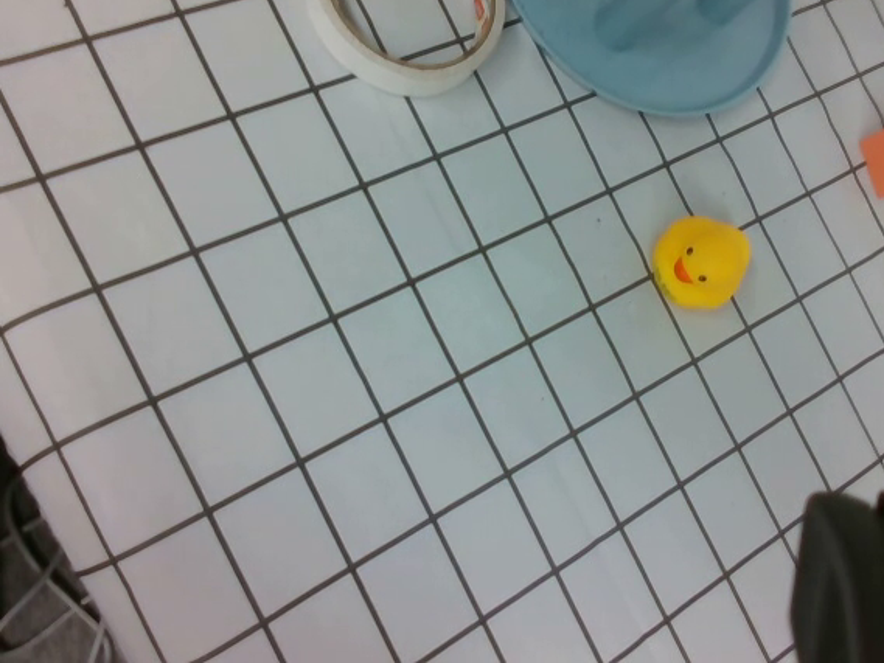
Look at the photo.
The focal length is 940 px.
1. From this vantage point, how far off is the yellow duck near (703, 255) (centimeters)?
The distance between the lens and the yellow duck near (703, 255) is 44.6 centimeters.
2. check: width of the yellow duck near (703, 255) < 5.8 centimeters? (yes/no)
yes
